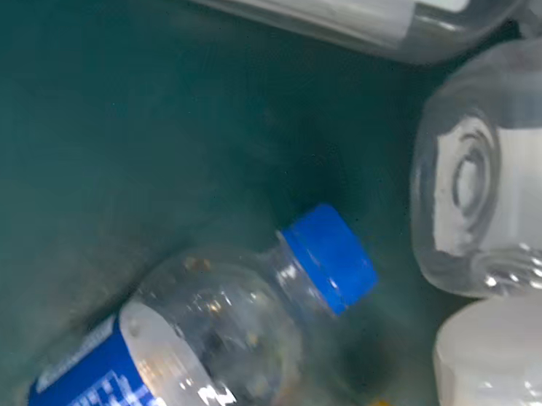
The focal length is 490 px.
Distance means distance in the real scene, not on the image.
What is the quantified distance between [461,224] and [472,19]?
1.98 inches

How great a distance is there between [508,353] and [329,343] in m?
0.071

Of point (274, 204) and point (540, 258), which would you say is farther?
point (274, 204)

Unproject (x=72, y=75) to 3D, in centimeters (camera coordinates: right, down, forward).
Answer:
(-7.1, -4.0, 18.2)

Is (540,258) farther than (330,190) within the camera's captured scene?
No

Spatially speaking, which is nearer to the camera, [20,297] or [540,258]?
[540,258]

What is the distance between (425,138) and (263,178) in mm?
59

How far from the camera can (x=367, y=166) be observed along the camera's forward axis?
188 mm

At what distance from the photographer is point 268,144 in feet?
0.611

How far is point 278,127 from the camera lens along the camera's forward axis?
0.186m

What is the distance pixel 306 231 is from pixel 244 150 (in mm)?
42

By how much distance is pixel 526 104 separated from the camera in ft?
0.410

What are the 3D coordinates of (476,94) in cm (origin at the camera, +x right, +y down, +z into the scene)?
(5.0, -2.3, 13.2)

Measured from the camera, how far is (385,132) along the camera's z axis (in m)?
0.188

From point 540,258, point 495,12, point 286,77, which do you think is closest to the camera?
point 540,258

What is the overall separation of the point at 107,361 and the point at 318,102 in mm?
111

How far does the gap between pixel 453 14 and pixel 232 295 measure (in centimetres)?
9.4

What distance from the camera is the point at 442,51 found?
0.156m

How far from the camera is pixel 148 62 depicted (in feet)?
0.600

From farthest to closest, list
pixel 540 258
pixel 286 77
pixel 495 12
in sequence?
1. pixel 286 77
2. pixel 495 12
3. pixel 540 258

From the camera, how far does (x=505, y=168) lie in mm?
124

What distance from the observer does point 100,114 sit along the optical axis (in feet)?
0.602

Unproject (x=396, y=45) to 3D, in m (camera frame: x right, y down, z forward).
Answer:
(0.036, -0.041, 0.160)
